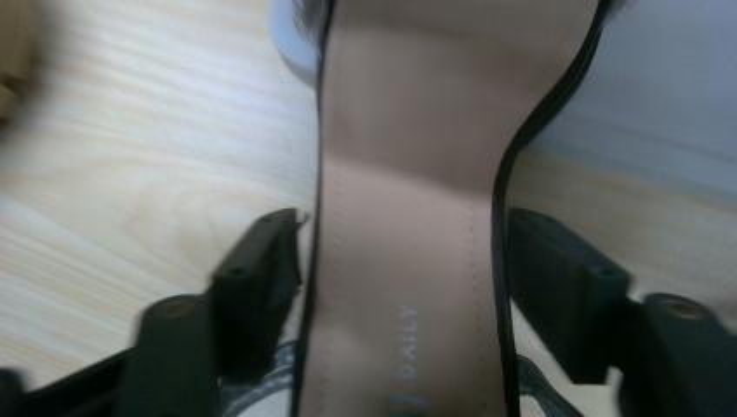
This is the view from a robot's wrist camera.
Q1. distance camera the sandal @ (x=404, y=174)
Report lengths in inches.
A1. 3.5 inches.

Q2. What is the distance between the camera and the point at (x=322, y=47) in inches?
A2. 4.4 inches.

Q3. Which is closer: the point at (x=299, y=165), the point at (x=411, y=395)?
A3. The point at (x=411, y=395).

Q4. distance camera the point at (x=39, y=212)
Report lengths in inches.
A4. 5.8 inches.

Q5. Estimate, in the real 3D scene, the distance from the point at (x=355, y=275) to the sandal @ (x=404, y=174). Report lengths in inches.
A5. 1.0 inches.

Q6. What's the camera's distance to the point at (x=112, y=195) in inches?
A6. 5.7 inches.

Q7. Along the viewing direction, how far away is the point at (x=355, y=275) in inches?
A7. 3.2 inches.

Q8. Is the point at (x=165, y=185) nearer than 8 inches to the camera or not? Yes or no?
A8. Yes.

